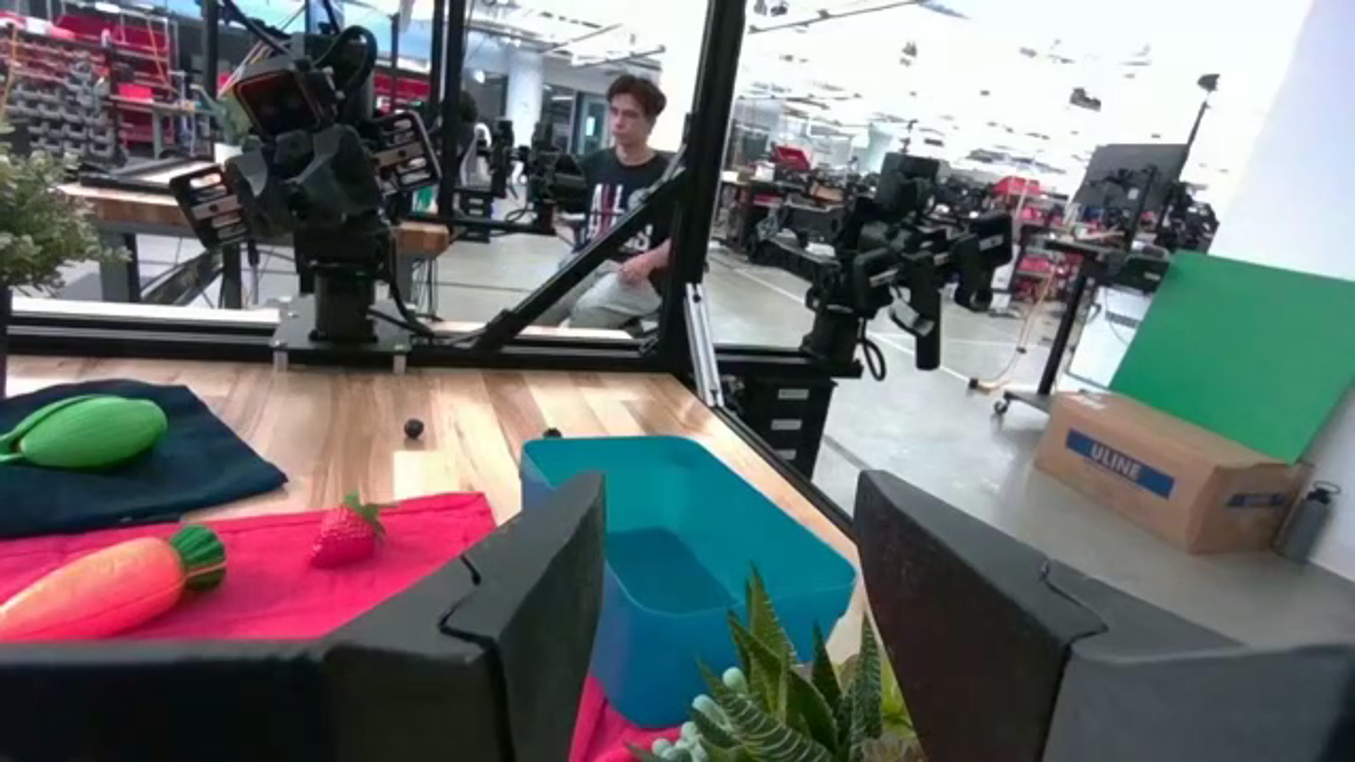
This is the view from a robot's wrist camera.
**Question:** Which of the strawberry seen at (350,525) or the carrot would come nearer the other if slid rightward in the camera's view?
**Answer:** The carrot.

**Question:** If a cloth were dragged sideways across the view toward the right, which would be the final one it met, the strawberry seen at (350,525) or the carrot?
**Answer:** The strawberry.

